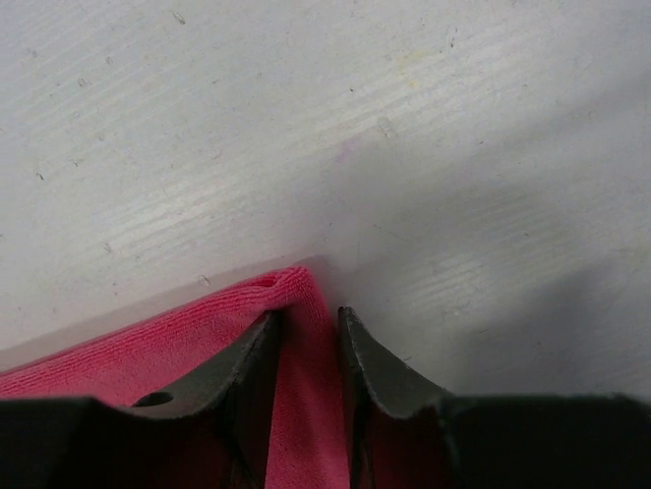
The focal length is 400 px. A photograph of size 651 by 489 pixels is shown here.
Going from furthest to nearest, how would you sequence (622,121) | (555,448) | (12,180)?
(12,180), (622,121), (555,448)

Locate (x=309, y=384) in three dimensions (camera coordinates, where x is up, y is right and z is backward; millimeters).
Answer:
(-52, -9, -151)

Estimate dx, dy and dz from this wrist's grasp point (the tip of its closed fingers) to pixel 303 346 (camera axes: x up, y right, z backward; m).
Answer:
(-0.013, -0.002, 0.000)

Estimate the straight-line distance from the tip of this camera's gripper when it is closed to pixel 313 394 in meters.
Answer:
0.032

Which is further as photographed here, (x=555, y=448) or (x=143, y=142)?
(x=143, y=142)

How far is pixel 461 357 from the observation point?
152 mm

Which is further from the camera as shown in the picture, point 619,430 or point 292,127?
point 292,127

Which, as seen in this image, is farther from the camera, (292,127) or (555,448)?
(292,127)

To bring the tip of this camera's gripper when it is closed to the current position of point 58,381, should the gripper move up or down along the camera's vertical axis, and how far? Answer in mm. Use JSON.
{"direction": "down", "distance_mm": 31}

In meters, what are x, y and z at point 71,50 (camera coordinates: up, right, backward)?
(0.071, -0.094, -0.142)

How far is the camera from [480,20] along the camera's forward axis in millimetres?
128

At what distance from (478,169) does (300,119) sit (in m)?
0.065

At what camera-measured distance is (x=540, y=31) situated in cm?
12.7

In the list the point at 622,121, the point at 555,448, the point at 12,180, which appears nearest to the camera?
the point at 555,448

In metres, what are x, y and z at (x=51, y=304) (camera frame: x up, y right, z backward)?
(-0.024, -0.118, -0.165)

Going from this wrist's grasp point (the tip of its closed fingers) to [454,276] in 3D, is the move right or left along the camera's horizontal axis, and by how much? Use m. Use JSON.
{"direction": "right", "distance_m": 0.053}

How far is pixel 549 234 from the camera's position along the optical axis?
14.0 cm

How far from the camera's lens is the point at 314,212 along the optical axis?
0.146m

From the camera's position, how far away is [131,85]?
143 millimetres

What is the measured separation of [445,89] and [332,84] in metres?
0.038

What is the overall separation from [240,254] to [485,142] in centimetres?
9.7

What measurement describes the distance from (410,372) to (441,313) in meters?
0.066

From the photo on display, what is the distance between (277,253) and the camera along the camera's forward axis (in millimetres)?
151

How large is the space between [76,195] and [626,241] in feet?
0.671

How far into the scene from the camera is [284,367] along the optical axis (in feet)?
0.494

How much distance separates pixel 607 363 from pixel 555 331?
0.077 feet

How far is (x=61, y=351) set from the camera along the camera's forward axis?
16.9cm
